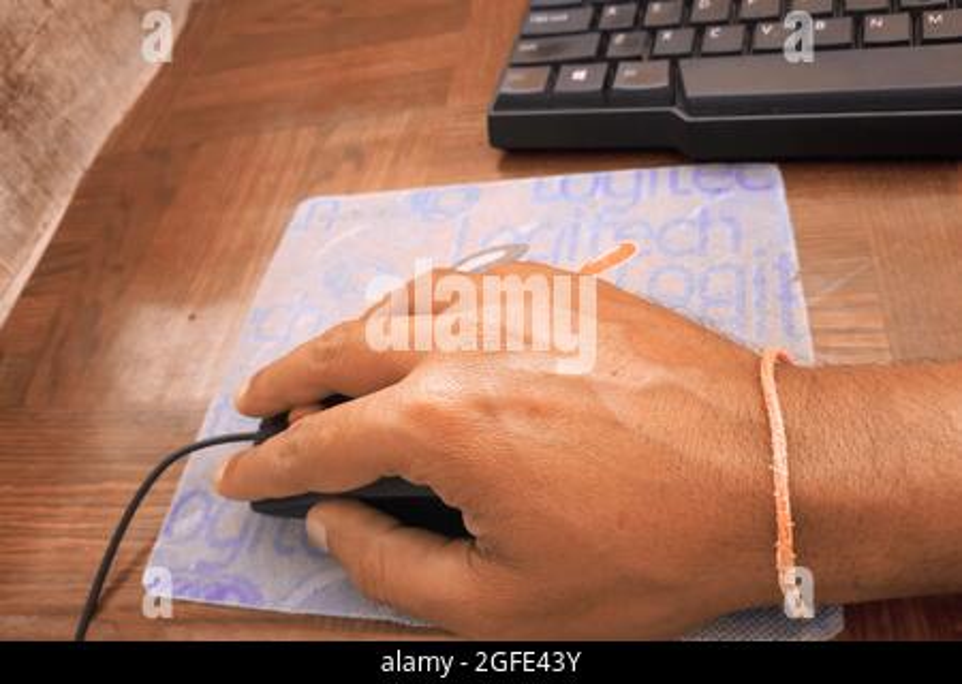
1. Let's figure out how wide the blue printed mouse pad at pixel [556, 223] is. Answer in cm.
roughly 19.0cm
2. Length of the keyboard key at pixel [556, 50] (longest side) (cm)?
roughly 3.4cm
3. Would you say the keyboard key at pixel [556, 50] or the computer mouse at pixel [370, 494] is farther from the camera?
the keyboard key
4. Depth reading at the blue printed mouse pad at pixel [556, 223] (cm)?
roughly 50.0cm
